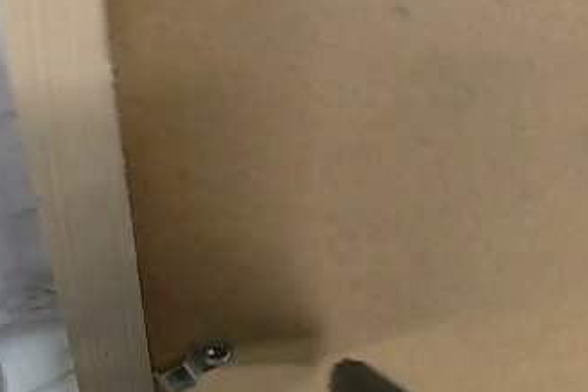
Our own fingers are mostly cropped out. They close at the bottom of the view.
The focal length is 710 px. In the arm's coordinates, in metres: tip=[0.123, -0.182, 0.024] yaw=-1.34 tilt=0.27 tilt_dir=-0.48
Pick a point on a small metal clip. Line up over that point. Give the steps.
Small metal clip: at (177, 380)
Going straight down, the gripper lands at: (163, 351)
Error right in the picture: about 0.002 m
Error up in the picture: about -0.008 m
Picture right, in the arm's axes = (cos(yaw), sin(yaw)) = (cos(-1.34), sin(-1.34)) = (0.229, -0.973)
Picture up, in the arm's axes = (-sin(yaw), cos(yaw)) = (0.973, 0.229)
Move = error right * picture right + error up * picture up = 0.002 * (0.229, -0.973) + (-0.008) * (0.973, 0.229) = (-0.007, -0.004) m
New position = tip + move = (0.123, -0.182) + (-0.007, -0.004) = (0.116, -0.186) m
Length of the move = sqrt((-0.007)^2 + (-0.004)^2) = 0.008 m
Lined up before moving (within 0.02 m)? 0.008 < 0.02, so yes
